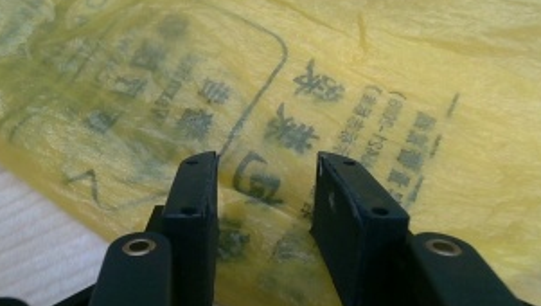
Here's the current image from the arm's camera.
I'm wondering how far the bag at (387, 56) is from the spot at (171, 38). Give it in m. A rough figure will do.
about 0.08 m
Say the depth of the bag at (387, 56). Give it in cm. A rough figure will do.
about 14 cm
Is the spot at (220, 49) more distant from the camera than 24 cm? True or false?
false
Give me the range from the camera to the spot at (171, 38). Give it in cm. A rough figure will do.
about 14 cm
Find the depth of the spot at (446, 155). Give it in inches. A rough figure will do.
about 4 in
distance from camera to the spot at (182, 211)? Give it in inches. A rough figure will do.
about 3 in
